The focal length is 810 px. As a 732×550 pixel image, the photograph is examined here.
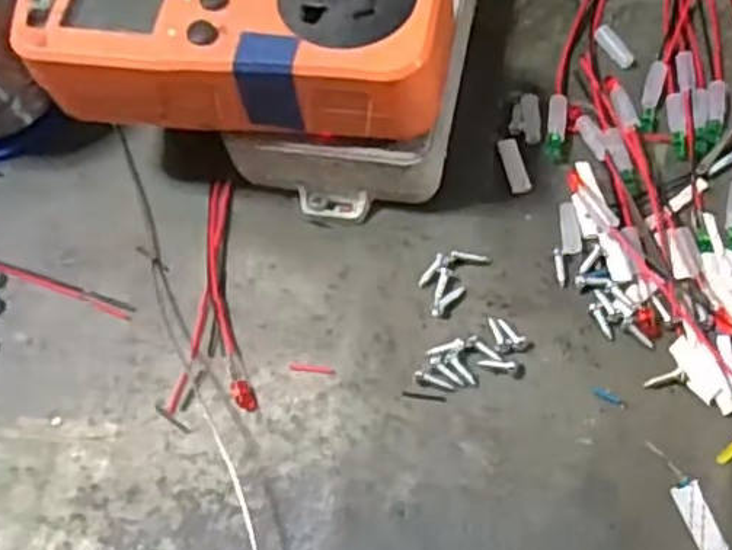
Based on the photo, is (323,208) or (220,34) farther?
(323,208)

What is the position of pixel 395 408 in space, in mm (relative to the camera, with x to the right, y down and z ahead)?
(10, 45, 270)

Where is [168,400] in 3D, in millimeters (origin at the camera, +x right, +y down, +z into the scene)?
(-64, 43, 288)

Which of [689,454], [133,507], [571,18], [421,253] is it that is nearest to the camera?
[689,454]

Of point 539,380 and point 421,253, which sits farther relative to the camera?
point 421,253

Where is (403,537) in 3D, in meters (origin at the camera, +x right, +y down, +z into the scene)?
(0.012, 0.082, 0.249)

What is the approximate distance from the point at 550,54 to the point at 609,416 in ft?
0.503

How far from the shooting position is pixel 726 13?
1.074 feet

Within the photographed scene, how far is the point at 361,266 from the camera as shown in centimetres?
29.9

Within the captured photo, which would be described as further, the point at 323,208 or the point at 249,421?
the point at 323,208

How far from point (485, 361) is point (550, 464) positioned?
0.042 m

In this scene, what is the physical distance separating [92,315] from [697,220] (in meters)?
0.216

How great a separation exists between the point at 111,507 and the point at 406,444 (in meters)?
0.095

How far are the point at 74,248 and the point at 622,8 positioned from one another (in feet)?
0.760

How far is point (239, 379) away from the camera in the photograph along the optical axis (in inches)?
11.25

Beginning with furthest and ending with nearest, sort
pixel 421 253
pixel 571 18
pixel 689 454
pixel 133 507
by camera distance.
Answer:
pixel 571 18, pixel 421 253, pixel 133 507, pixel 689 454

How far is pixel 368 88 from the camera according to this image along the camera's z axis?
0.259m

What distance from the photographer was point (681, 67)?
31.6 cm

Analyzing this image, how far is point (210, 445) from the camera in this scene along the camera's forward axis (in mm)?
279

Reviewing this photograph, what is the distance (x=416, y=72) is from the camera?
0.849ft

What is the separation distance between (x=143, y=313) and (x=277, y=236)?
5.3cm

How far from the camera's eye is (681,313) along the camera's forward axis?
267 millimetres

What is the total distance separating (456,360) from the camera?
273mm
